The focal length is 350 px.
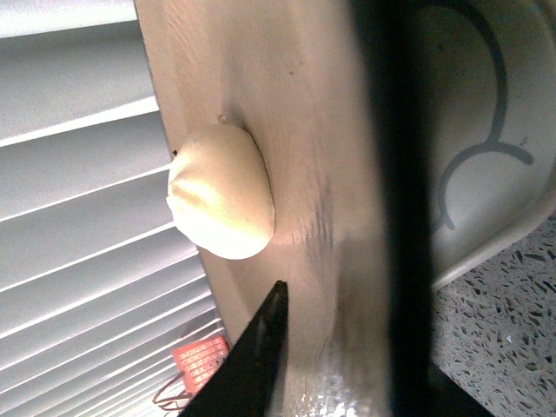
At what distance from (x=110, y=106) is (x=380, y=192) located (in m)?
0.375

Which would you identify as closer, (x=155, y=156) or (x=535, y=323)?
(x=535, y=323)

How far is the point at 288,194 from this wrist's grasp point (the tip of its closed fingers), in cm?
3.3

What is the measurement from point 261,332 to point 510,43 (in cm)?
7.4

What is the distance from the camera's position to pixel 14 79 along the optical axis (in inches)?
13.34

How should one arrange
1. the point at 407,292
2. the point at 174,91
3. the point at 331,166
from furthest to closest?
the point at 174,91 → the point at 331,166 → the point at 407,292

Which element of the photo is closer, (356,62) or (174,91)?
(356,62)

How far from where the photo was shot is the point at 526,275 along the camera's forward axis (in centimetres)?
7.9

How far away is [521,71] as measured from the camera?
61 millimetres

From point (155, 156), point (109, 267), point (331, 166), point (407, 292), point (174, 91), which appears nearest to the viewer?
point (407, 292)

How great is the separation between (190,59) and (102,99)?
258 millimetres

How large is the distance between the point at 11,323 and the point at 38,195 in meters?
0.336

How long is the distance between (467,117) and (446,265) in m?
0.039

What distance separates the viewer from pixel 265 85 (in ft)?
0.357

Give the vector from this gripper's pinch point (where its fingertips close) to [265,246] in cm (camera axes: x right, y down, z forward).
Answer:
(-1.3, -0.9, 4.2)

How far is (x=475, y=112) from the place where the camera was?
71 mm

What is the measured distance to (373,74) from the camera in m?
0.086

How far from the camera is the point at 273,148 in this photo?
118mm

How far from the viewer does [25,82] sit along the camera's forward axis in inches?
13.50

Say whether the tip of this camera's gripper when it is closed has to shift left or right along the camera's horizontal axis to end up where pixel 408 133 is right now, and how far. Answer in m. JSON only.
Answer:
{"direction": "right", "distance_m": 0.026}

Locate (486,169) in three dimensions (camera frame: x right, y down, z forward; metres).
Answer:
(0.044, -0.009, 0.073)

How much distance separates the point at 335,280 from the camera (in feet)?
0.308

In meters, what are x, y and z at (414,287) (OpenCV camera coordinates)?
(0.029, 0.016, 0.074)

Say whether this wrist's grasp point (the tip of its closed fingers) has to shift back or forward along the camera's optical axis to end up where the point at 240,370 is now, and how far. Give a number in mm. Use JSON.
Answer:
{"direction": "back", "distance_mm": 35}

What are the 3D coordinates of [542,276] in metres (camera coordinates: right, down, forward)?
(0.058, 0.014, 0.075)

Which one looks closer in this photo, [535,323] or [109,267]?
[535,323]
